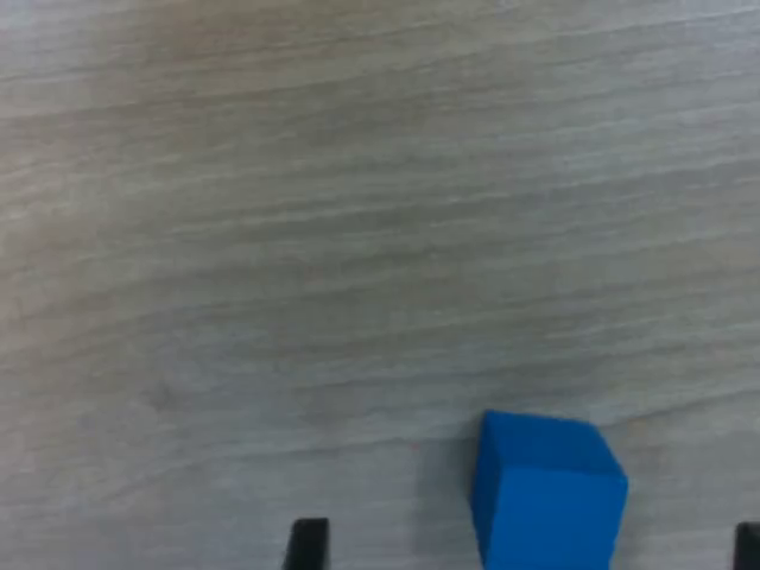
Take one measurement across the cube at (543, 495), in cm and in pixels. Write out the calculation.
Real size: about 3.4 cm
Edges: (472, 488), (623, 504)
Size in the image = sqrt((623 - 472)^2 + (504 - 488)^2) = 152 px
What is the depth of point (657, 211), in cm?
15.7
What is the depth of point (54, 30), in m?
0.15
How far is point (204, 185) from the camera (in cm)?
15.5
